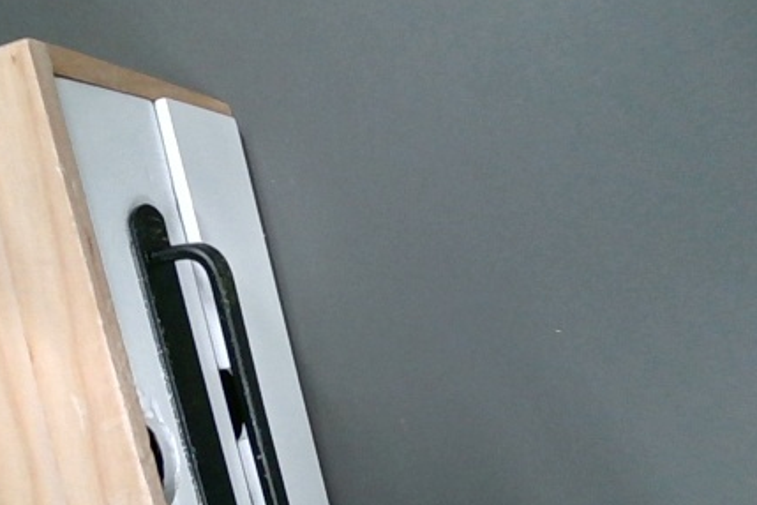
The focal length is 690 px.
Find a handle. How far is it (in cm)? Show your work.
Pixel: (156, 258)
Edges: (178, 420), (262, 398)
Size in the image = √((262 − 178)² + (420 − 398)²) = 87 px
Real size ≈ 3.9 cm
Distance = focal length × real size / size in the image = 690 × 3.9 / 87 = 30.9 cm
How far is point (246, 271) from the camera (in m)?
0.406
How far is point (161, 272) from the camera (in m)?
0.305
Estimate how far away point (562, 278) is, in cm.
42.0
